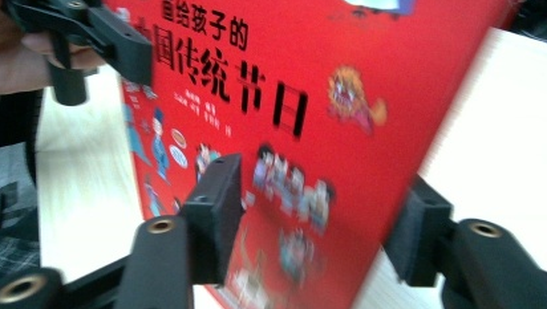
Is point column 410, row 292 less than 32cm out from the lens? Format: JSON
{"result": true}
Depth reading at point column 353, row 146? In centimetres, please. No need to be exact. Format: JSON
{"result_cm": 9}
Camera-wise, point column 456, row 70 or point column 167, row 123, which is closer? Format: JSON
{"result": "point column 456, row 70"}
In terms of depth, which comes first from the camera: point column 308, row 105 or point column 428, row 51? Format: JSON
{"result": "point column 428, row 51"}
Does point column 306, row 80 lie beyond 18cm of the camera? Format: JSON
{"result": false}
Tell me how far it is between point column 167, row 123 and point column 428, row 51. In centimetres, please. No need to be exact. Format: JSON
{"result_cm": 13}
